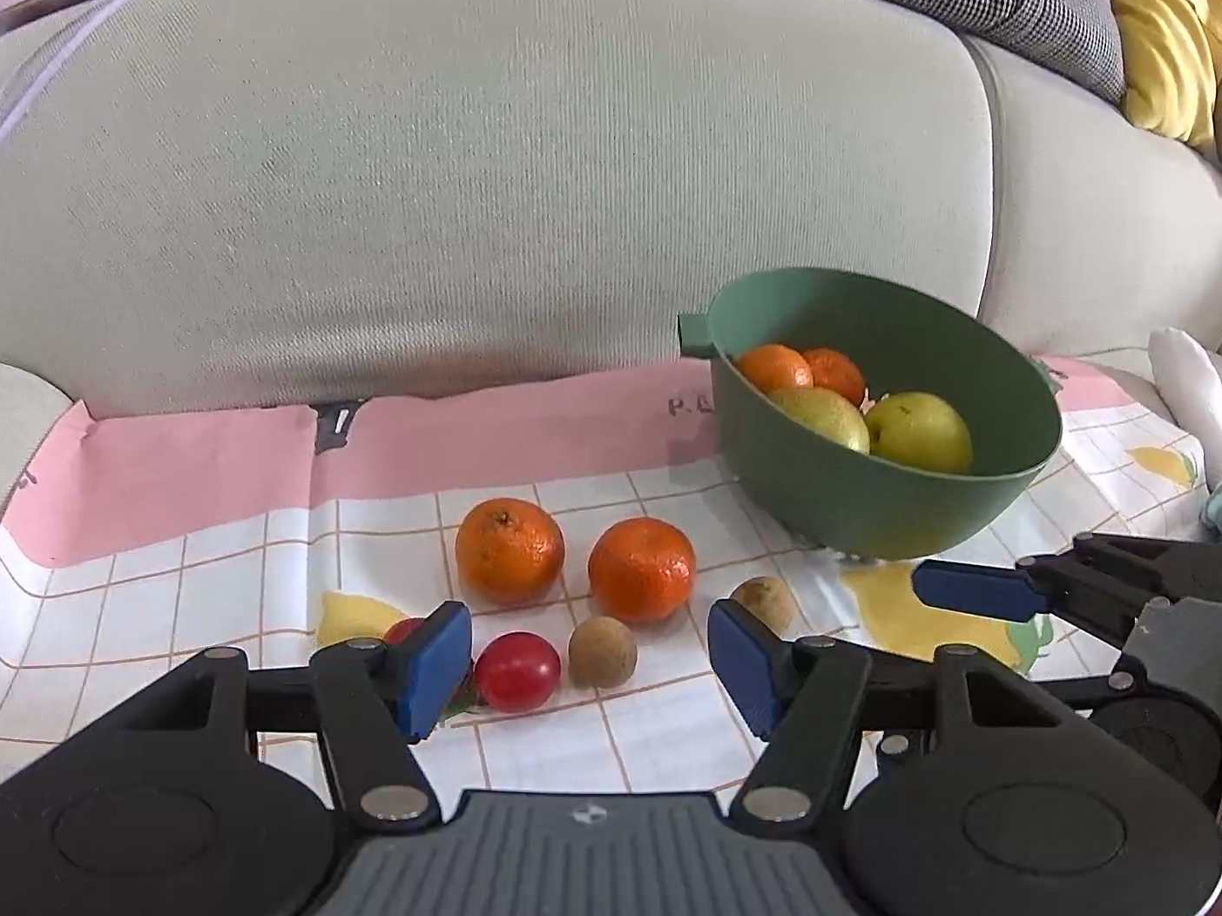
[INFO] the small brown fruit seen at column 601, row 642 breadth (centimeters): 2.6
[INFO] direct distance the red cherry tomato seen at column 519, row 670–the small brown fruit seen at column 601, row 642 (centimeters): 3.4
